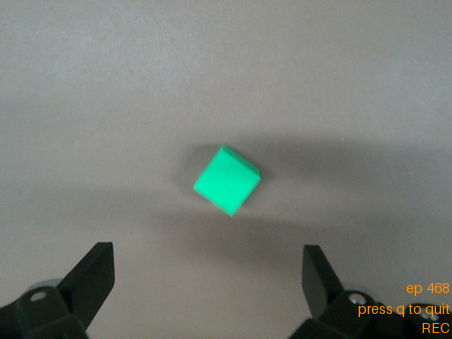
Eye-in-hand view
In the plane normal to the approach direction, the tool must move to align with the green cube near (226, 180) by 9 mm right and 31 mm up.
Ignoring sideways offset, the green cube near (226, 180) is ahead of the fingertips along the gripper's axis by 67 mm.
